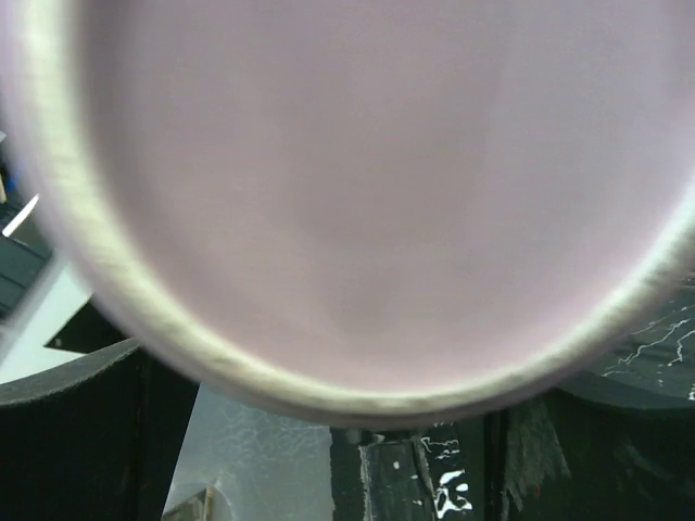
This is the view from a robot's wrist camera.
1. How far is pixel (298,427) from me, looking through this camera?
24.7 inches
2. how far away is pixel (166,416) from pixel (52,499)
1.6 inches
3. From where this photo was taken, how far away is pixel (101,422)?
3.1 inches
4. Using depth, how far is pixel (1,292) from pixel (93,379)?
103.0 inches
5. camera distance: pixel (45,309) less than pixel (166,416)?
no
